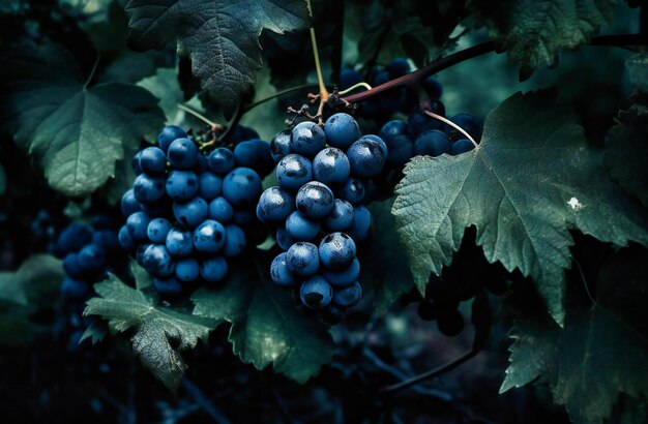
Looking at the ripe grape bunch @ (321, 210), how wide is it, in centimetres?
about 5 cm

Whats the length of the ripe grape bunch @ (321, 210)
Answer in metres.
about 0.09 m

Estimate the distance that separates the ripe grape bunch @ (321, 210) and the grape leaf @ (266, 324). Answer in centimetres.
about 9 cm

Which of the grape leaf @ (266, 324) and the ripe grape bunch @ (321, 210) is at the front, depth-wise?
the ripe grape bunch

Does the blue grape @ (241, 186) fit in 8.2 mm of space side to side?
no

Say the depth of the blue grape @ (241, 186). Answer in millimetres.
about 442 mm

